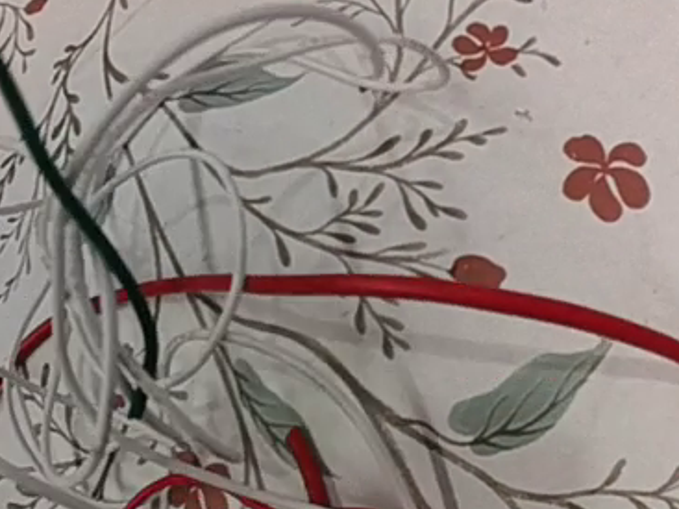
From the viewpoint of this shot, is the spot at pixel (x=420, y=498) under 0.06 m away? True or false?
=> false
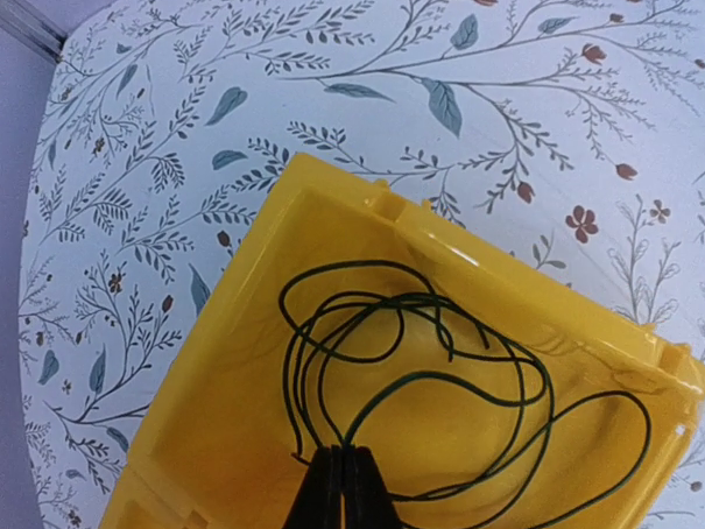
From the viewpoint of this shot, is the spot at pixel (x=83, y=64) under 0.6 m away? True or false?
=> true
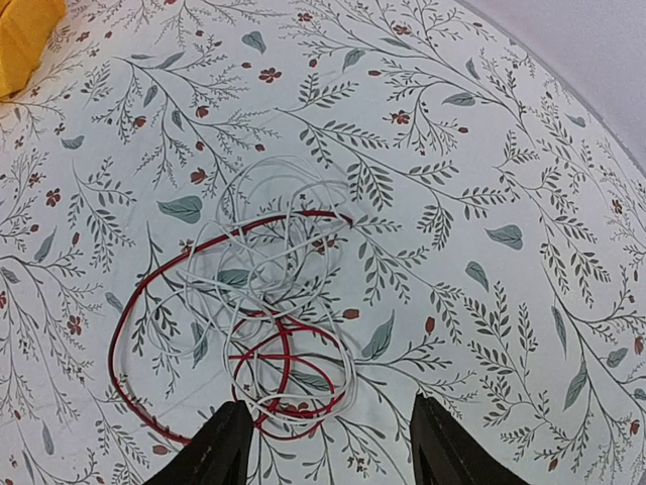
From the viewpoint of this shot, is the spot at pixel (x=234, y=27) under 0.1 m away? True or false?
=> false
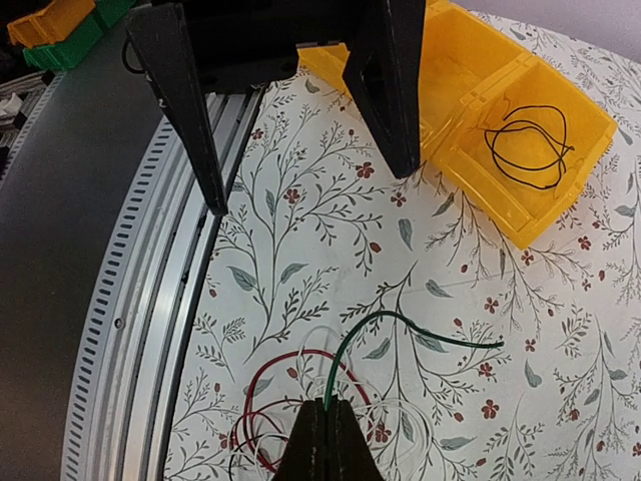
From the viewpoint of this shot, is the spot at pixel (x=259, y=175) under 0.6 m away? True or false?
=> true
